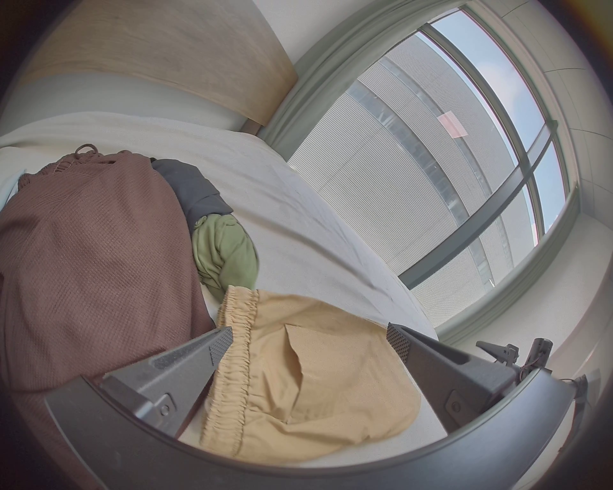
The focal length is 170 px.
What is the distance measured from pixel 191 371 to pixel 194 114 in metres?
0.852

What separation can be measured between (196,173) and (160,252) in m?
0.152

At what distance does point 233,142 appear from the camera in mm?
572

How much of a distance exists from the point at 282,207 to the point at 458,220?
1423mm

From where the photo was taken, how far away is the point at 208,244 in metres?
0.184

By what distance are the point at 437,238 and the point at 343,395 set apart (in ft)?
4.730

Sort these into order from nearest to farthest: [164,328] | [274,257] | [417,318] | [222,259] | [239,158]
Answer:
[164,328]
[222,259]
[274,257]
[239,158]
[417,318]

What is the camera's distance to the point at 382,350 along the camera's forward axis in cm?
34.7

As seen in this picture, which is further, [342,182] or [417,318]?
[342,182]

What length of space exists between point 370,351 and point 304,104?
3.880ft

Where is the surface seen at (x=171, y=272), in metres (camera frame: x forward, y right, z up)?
(0.132, -0.132, -0.026)

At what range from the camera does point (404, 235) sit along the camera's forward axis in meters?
1.194

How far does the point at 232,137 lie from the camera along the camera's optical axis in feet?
1.957

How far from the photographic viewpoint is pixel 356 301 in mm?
422

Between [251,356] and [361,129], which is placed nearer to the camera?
[251,356]

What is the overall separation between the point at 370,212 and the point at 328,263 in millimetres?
872

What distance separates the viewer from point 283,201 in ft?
1.718

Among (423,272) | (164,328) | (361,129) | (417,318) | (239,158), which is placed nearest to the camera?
(164,328)

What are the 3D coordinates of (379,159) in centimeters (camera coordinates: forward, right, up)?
(99.4, 49.3, 59.2)

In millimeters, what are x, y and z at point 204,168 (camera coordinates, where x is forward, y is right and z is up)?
(323, -237, 179)

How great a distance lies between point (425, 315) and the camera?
113.2 cm

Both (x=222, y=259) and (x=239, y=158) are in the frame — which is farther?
(x=239, y=158)

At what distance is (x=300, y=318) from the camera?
8.23 inches
